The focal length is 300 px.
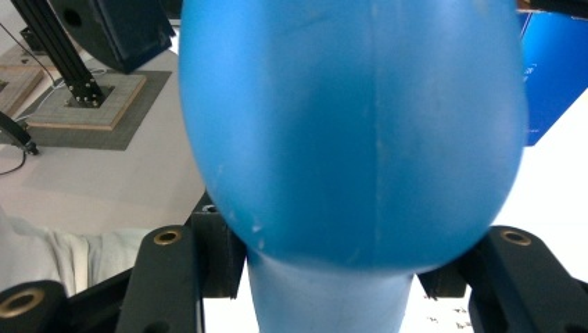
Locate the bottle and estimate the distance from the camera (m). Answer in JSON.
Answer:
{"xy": [347, 131], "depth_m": 0.046}

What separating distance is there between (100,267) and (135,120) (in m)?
1.18

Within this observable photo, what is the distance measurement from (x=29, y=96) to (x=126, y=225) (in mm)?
1005

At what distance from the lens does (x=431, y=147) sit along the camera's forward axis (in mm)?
48

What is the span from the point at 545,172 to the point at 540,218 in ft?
0.23

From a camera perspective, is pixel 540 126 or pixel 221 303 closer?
pixel 221 303

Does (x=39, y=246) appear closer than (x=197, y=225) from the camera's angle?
No

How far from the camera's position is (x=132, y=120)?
1396mm

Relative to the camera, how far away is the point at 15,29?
1775 millimetres

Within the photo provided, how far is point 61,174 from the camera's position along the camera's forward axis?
120.3cm

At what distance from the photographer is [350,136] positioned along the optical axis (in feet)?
0.15

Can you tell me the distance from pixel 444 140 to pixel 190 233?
58 millimetres

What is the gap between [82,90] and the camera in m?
1.39

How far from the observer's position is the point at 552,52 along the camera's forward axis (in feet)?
0.91

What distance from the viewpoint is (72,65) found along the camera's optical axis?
1.30 metres

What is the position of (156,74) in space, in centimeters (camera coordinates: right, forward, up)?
(-75.1, 163.8, 50.1)

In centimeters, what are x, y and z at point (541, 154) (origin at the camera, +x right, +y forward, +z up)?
(29.9, 36.1, 1.4)

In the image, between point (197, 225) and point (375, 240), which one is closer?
point (375, 240)
